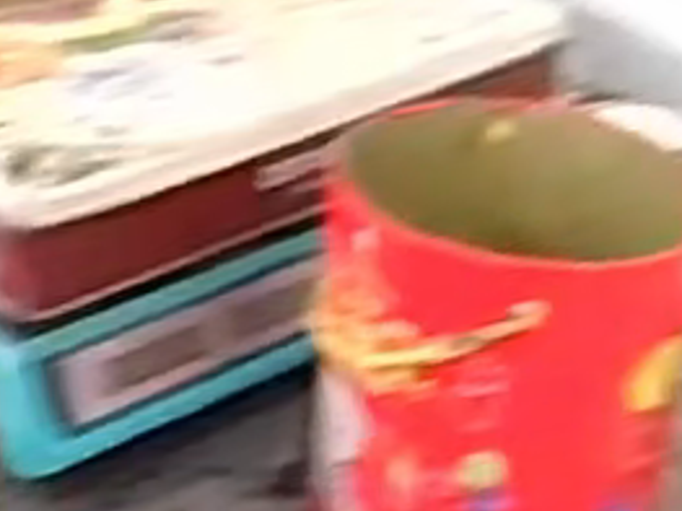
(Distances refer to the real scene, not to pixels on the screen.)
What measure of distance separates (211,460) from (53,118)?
196mm

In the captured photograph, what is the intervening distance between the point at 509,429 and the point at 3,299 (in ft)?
0.792

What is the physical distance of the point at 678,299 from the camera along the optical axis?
0.796 m

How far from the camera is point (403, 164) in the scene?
2.939 feet

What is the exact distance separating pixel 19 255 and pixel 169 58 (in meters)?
0.153

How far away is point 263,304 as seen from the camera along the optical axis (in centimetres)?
92.7

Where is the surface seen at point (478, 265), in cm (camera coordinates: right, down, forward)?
(5.7, 0.4, 77.8)

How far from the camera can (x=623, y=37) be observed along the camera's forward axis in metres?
1.178

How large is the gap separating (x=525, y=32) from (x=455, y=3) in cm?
4.4

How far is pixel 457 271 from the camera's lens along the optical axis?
0.776 meters

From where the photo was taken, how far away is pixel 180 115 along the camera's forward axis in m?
0.877

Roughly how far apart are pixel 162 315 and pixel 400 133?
0.477 ft

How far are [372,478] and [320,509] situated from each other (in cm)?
5.2

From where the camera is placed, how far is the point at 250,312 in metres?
0.926

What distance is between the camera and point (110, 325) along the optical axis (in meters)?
0.877

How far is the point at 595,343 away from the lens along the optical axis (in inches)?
31.06

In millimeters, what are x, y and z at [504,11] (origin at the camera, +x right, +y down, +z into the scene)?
(90, -134, 1014)

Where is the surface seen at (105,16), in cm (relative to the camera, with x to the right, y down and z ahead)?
(-12.8, -13.0, 99.9)
